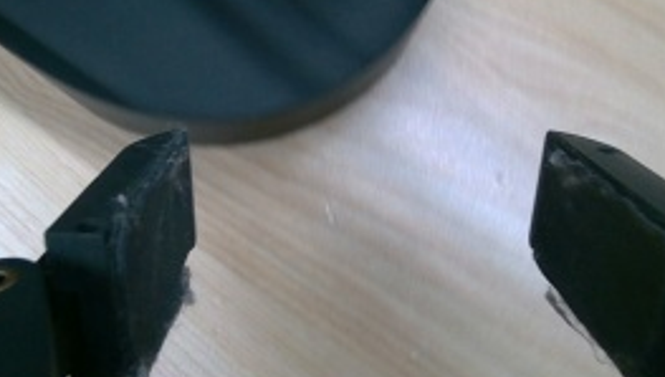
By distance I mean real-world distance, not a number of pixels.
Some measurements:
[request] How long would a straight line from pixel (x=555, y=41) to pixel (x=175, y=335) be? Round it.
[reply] 16 cm
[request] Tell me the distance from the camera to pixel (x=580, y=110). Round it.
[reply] 19 cm
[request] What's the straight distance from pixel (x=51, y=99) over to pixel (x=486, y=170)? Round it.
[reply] 14 cm
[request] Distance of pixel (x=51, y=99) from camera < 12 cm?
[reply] no
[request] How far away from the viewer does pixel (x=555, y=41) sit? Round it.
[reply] 19 cm
